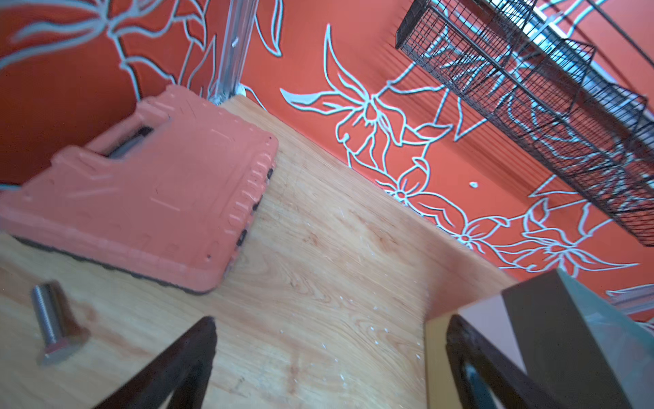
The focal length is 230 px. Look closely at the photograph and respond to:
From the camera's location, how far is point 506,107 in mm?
457

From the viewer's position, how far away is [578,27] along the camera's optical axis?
38.7 cm

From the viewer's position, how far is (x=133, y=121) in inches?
12.04

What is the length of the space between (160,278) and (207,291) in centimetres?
4.8

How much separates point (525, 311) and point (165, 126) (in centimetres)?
50.5

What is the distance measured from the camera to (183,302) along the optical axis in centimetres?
25.6

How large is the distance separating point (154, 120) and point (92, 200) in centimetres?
14.1

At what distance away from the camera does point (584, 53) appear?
401 millimetres

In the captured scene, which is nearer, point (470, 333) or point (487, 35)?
point (470, 333)

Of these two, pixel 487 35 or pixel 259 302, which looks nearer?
pixel 259 302

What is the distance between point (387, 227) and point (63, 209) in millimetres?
481

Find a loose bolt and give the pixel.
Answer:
[52, 318]

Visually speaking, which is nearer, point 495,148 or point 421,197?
point 495,148

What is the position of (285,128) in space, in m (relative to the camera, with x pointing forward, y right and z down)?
(0.544, -0.104, -0.155)

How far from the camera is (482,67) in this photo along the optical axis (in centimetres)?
41.6

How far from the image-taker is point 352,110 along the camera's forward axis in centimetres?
52.5

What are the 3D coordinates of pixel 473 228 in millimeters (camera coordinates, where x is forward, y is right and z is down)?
(635, 398, 77)

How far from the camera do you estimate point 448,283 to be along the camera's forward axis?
501 mm
